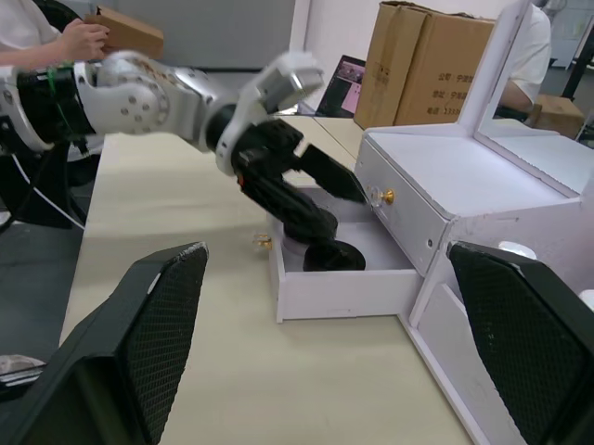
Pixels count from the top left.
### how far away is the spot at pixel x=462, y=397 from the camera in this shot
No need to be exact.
Roughly 25 centimeters from the viewpoint.

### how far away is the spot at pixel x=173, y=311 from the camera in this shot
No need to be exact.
Roughly 8 centimeters from the viewpoint.

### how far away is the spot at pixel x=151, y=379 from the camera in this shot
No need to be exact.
Roughly 7 centimeters from the viewpoint.

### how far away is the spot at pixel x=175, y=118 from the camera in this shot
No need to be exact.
Roughly 30 centimeters from the viewpoint.

